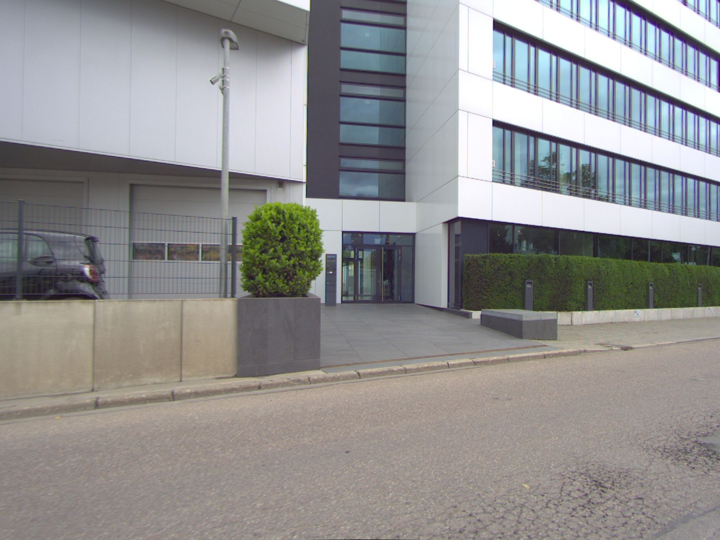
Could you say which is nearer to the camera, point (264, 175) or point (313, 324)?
point (313, 324)

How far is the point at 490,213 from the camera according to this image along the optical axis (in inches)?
630

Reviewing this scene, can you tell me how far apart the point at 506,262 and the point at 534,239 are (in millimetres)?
33837

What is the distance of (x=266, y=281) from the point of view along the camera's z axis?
21.8 ft

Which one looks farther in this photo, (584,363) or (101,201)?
(101,201)

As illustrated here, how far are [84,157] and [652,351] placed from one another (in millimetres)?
15510

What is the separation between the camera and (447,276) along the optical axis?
16637mm

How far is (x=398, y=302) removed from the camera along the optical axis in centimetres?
1905

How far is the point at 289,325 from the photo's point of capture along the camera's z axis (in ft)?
21.6

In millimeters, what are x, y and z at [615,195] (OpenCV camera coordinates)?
(11845, -3330, 20303)

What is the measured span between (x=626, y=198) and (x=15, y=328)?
23.2m

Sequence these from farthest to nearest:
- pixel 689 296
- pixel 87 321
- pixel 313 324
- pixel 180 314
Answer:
pixel 689 296 → pixel 313 324 → pixel 180 314 → pixel 87 321

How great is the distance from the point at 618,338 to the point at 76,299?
11.7 m

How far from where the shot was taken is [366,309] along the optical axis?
51.0 ft

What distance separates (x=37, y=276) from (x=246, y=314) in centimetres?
284

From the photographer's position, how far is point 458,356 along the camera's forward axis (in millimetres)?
7775

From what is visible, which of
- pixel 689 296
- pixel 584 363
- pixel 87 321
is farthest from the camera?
pixel 689 296

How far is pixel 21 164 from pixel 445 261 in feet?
45.0

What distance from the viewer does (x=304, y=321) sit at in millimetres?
6709

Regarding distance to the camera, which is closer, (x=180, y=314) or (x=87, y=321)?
(x=87, y=321)

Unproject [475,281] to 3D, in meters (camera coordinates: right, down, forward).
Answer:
(3.84, 0.38, 14.59)

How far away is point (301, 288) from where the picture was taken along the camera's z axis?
24.0 feet

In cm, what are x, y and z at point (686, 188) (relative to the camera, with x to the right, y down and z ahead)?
(1775, -423, 2372)
